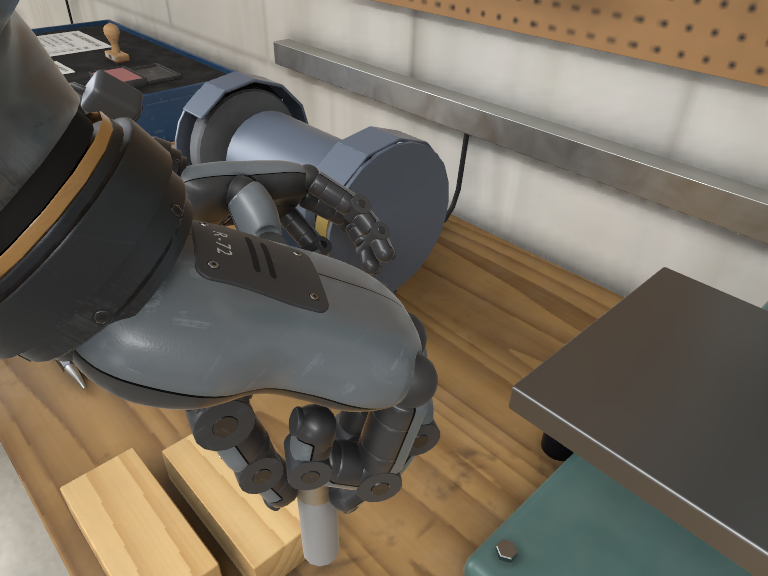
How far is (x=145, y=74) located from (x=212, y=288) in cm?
123.5

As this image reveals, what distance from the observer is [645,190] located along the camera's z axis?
0.662 metres

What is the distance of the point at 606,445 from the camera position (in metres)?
0.302

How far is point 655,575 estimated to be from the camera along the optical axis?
1.385 ft

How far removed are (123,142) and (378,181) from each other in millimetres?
436

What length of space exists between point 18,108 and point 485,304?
652 mm

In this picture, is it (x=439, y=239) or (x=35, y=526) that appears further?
(x=35, y=526)

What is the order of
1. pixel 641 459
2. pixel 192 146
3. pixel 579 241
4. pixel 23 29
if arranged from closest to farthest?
pixel 23 29
pixel 641 459
pixel 192 146
pixel 579 241

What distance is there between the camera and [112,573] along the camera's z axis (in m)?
0.407

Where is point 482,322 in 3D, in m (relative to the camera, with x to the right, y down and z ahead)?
(0.118, 0.041, 0.703)

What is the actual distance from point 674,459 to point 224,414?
0.224 meters

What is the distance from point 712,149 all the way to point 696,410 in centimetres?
41.2

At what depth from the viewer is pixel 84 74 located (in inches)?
47.82

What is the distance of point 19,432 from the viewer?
0.553 meters

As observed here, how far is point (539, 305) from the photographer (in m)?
0.733

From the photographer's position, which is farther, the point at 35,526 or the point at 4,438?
the point at 35,526

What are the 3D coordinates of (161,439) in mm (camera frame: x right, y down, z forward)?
(-208, 141, 550)

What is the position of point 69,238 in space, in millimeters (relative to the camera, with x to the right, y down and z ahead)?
(-64, -10, 119)

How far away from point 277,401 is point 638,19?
54.0 cm

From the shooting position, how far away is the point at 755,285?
64.8cm

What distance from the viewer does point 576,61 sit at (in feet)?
2.294

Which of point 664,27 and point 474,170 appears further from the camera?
point 474,170

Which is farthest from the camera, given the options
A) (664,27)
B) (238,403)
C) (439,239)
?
(439,239)
